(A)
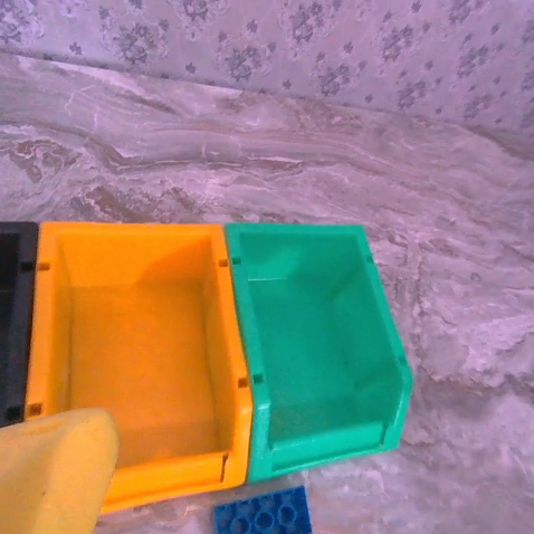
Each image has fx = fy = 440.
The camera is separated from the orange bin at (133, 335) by 34.2 cm.
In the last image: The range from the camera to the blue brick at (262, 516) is 29.8 cm.
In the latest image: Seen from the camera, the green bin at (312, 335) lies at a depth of 39.9 cm.
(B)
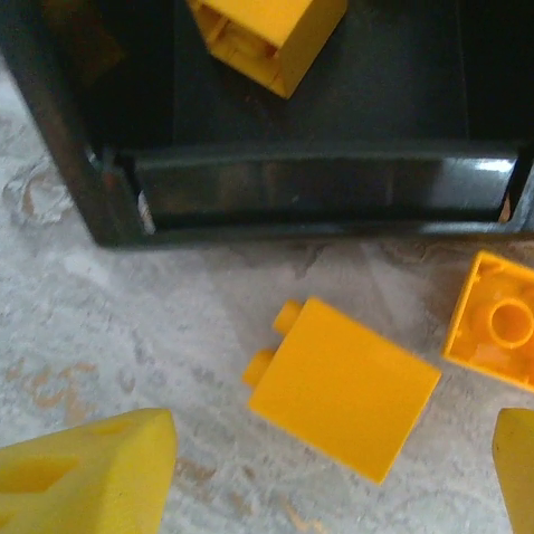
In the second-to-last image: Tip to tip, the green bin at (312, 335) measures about 18.4 cm.
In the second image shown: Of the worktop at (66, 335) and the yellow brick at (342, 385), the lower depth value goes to the yellow brick.
